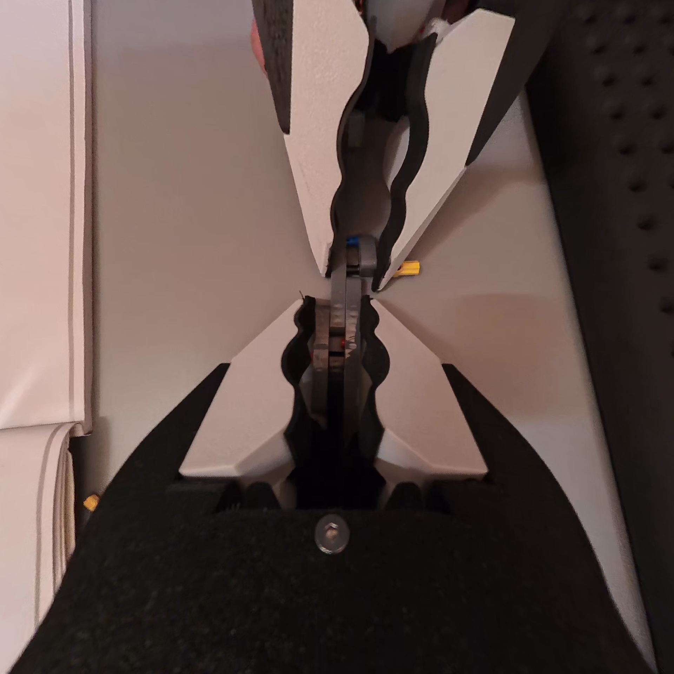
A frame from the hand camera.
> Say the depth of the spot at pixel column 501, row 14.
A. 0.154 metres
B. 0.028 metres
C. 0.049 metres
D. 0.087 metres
D
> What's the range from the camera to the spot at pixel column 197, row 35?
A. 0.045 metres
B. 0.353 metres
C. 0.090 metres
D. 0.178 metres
D
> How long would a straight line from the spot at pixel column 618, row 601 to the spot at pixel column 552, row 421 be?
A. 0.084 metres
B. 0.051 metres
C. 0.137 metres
A
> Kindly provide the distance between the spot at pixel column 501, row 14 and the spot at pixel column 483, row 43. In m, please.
0.007 metres
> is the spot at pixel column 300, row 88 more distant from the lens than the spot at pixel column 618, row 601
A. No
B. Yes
A
